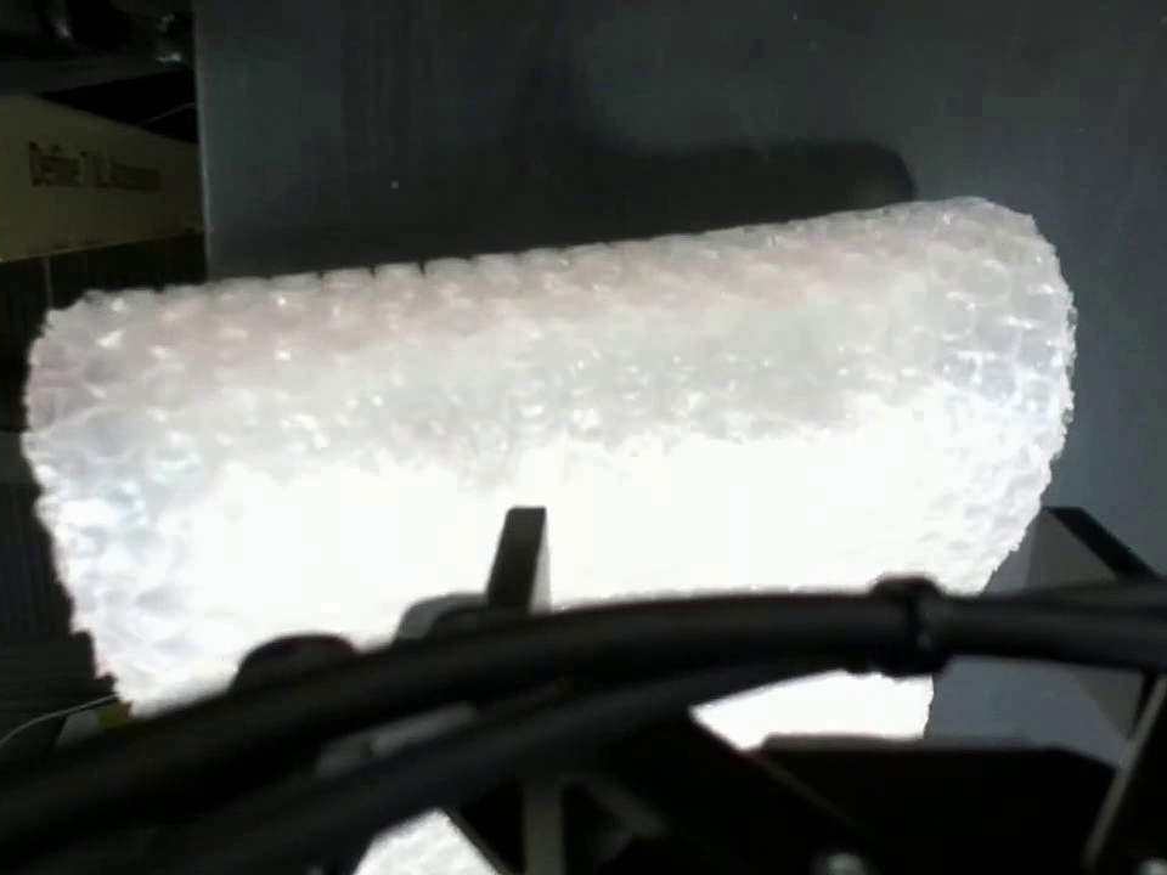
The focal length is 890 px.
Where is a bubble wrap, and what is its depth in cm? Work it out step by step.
Location: (766, 396)
Opposite edges: (39, 510), (1068, 392)
Size in the image = √((1068 − 39)² + (510 − 392)²) = 1036 px
True size ≈ 21.2 cm
Distance = focal length × true size / size in the image = 890 × 21.2 / 1036 = 18.2 cm
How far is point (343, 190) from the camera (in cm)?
21.5
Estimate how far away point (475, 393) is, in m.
0.173
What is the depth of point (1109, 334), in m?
0.280
